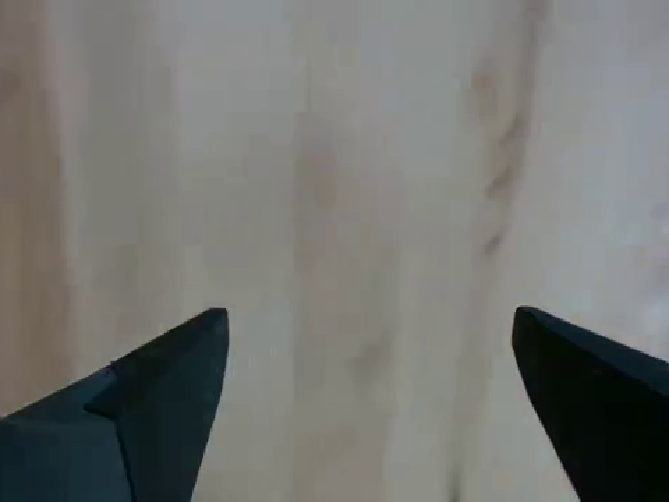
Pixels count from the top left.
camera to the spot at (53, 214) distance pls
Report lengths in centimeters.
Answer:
16.9
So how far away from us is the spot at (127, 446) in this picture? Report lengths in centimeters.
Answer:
6.5
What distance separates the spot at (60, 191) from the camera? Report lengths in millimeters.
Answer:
168
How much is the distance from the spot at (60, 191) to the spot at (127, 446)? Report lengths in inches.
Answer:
5.3
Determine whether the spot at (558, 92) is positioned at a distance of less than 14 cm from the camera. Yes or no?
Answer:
No.
